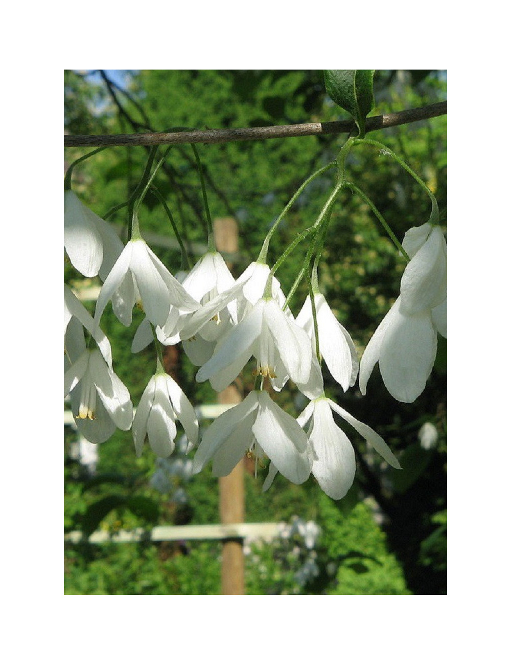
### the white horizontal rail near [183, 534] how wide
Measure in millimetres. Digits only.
32

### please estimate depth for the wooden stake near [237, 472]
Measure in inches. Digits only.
104.7

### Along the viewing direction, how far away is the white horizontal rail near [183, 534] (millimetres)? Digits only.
2788

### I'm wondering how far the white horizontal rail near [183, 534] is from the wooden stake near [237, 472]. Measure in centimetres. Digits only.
23.8

